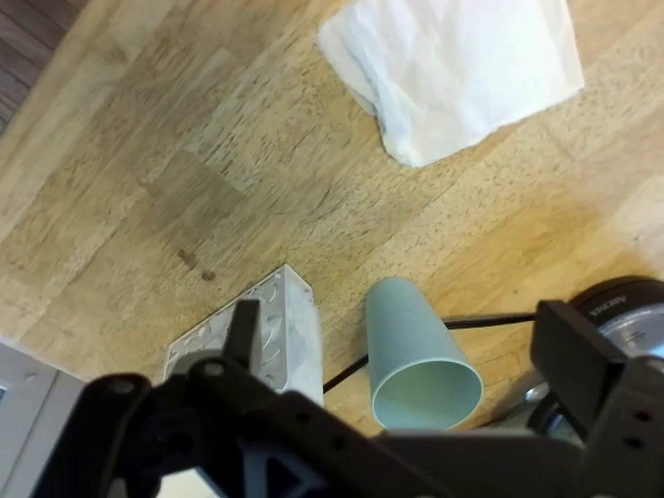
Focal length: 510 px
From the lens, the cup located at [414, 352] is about 381 mm away.
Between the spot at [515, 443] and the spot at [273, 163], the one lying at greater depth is the spot at [273, 163].
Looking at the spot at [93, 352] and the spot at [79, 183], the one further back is the spot at [93, 352].
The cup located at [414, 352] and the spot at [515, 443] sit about 290 mm from each other.
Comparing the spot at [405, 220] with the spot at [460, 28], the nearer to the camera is the spot at [460, 28].
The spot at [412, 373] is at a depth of 453 mm.
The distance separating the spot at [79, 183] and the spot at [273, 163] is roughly 160 mm.
